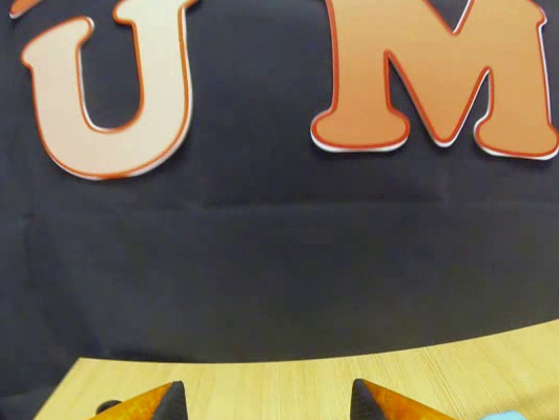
1. How far away from the viewer does pixel (468, 68) sit?
37.9 cm
2. How far away from the viewer does pixel (49, 352) sit?
51.2 cm
3. For the log: distance between pixel (479, 275) and pixel (468, 68)?
36.7 cm
4. Depth-wise, pixel (479, 275) or pixel (152, 76): which comes first?
Pixel (152, 76)
5. please estimate depth for pixel (97, 91)
41.9 cm
